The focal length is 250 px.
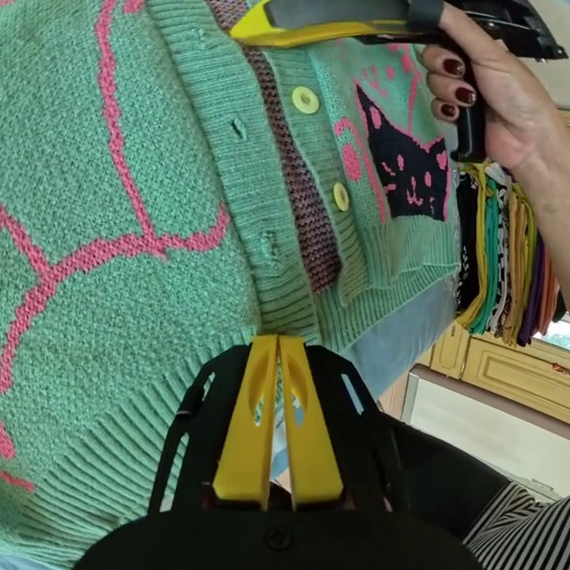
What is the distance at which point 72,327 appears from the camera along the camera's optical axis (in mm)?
94

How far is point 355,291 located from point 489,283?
0.434m

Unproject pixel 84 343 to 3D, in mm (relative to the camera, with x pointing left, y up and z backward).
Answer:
(97, -23, -98)

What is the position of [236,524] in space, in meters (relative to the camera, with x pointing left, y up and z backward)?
(0.011, -0.051, -0.038)

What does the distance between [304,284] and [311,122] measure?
120 mm

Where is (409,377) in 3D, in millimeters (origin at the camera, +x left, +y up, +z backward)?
(-1067, -728, -1898)

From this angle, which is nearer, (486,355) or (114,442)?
(114,442)

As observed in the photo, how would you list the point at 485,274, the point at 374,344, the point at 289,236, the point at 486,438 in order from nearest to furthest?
the point at 289,236 < the point at 374,344 < the point at 485,274 < the point at 486,438

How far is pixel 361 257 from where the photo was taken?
0.218m

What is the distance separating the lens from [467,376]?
1.527m

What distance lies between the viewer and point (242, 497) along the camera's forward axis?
0.163 ft

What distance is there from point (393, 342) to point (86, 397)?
1.037ft

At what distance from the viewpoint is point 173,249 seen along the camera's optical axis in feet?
0.405

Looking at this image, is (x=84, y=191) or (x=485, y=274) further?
(x=485, y=274)

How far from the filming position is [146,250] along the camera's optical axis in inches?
4.57

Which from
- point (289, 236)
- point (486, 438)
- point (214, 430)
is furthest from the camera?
point (486, 438)

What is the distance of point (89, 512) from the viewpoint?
8.5 cm

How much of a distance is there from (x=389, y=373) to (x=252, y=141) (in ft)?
0.988

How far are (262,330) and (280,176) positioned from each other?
9.9cm

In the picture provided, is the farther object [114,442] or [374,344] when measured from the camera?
[374,344]

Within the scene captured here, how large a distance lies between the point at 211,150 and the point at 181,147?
1.9 centimetres

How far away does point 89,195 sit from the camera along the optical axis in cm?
9.6

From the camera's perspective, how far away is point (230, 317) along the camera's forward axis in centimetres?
14.6
